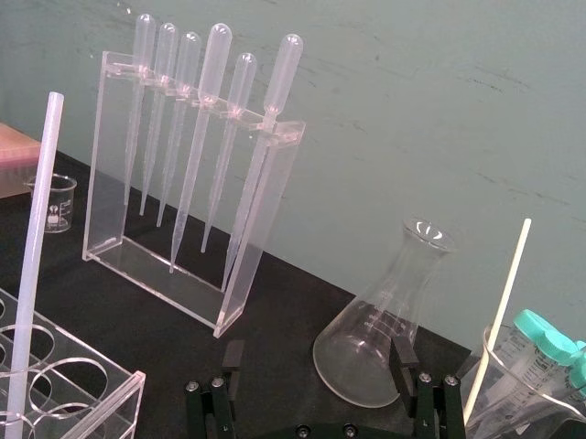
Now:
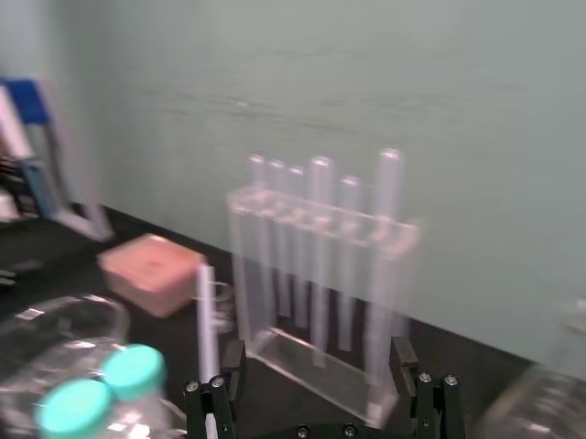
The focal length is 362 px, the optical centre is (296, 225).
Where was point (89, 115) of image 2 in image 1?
out of view
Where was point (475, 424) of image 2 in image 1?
[309, 337]
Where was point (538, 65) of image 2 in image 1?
[414, 61]
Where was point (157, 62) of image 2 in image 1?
out of view
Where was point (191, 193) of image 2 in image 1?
[37, 100]
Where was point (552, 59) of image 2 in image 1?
[424, 60]
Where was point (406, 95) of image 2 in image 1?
[303, 54]
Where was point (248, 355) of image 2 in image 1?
[86, 254]
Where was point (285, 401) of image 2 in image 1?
[122, 301]
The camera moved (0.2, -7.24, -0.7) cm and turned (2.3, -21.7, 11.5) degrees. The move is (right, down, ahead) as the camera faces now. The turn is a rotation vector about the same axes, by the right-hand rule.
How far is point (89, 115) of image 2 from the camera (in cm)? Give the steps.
Match in image 1: out of view, so can't triangulate
Estimated depth ≈ 118.7 cm
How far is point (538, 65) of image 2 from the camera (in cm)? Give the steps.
Match in image 1: (414, 61)
Lens distortion: small
With the camera's turn undone = (414, 61) rotated by (-2.3, 21.7, -11.5) degrees = (546, 7)
Disparity in y = 7 − 65 = -58 px
Pixels from centre = 7 − 225 = -218 px
Depth = (focal length × move down − pixels from centre × move ahead) ÷ disparity = (362 × (-7.24) − (-218) × (-0.7)) ÷ (-58) = (-2620.88 − 152.6) ÷ (-58) = -2773.48 ÷ (-58) = 47.8 cm
